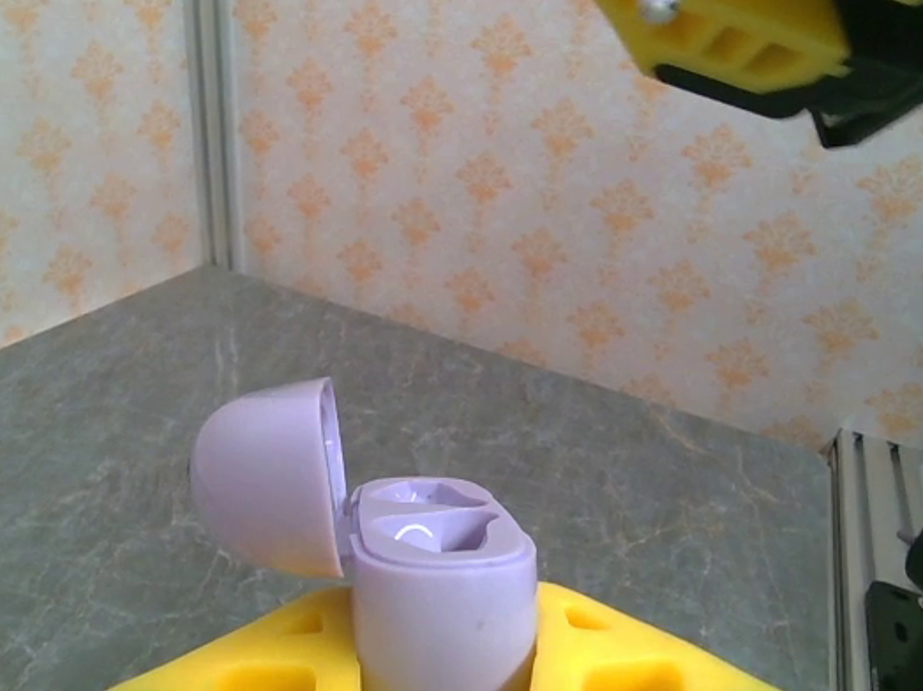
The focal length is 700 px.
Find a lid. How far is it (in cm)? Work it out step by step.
Pixel: (267, 459)
Endpoints: (268, 390), (268, 566)
Apparent span = 566 − 390 = 176 px
Actual span ≈ 1.9 cm
Distance = focal length × actual span ÷ apparent span = 700 × 1.9 ÷ 176 = 7.6 cm
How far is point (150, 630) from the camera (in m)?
0.388
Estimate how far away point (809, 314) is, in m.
0.618
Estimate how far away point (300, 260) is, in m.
0.850
